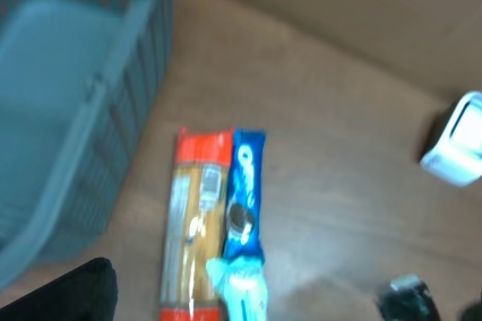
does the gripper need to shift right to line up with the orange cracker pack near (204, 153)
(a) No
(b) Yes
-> (a)
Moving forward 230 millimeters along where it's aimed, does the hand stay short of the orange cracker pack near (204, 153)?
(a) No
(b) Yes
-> (b)
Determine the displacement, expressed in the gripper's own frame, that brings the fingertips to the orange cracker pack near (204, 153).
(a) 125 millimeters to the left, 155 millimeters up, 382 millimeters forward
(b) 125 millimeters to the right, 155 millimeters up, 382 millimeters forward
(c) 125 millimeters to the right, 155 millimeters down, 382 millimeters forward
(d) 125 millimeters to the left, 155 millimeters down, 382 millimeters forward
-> (d)
